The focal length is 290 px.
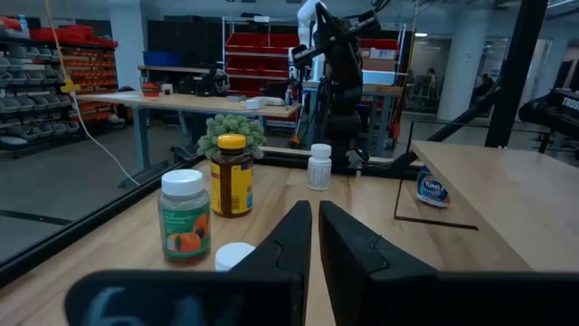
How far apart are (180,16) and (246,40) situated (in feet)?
3.87

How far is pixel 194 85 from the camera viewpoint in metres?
2.96

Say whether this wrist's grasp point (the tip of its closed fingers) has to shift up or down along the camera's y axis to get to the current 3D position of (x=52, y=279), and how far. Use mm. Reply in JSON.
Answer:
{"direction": "down", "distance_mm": 116}

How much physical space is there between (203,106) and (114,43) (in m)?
3.17

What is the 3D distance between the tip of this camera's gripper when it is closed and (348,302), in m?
0.04

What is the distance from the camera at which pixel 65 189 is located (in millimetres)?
2575

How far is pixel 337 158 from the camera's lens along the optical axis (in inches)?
29.63

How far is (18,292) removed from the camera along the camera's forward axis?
1.067ft

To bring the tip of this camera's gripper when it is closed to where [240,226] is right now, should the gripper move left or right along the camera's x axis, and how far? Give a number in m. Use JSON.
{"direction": "left", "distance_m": 0.095}

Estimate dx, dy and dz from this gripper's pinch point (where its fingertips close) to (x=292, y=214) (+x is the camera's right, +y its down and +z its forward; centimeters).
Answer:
(-1.0, -0.4, -1.7)

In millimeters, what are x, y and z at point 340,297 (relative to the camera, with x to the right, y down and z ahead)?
(14, 36, 80)

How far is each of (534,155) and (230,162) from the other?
46.9 cm

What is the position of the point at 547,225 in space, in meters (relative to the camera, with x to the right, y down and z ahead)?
(0.201, 0.046, 0.228)

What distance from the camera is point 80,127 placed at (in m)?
3.93

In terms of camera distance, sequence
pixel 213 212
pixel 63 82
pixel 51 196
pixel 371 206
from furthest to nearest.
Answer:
pixel 63 82 → pixel 51 196 → pixel 371 206 → pixel 213 212

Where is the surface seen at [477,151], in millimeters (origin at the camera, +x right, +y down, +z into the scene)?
(279, -21, 438)

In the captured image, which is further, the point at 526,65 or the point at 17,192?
the point at 17,192

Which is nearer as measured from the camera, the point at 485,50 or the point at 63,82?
the point at 63,82

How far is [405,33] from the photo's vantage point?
416.2cm

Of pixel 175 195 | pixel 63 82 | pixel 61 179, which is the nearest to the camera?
pixel 175 195

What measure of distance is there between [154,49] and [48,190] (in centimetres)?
305.0

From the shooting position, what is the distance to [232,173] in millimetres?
483

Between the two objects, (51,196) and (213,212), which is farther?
(51,196)

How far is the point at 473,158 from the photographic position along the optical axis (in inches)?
15.88

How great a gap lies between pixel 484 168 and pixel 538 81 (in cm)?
567.8

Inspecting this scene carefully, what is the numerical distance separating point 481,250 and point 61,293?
57.2cm

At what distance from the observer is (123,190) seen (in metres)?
2.62
